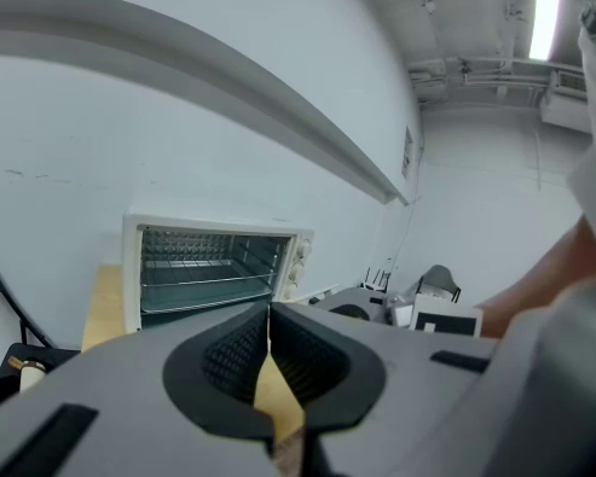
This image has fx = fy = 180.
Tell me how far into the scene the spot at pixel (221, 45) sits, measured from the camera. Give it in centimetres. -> The spot at pixel (221, 45) sits about 33.1 cm away.
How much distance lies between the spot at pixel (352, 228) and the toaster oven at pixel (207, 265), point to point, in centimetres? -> About 133.1 cm.
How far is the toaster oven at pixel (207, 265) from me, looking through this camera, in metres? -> Maybe 0.531 m.
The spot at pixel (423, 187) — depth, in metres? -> 2.544 m from the camera.
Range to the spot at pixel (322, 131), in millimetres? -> It's about 888 mm away.
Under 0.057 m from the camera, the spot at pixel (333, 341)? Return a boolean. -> False
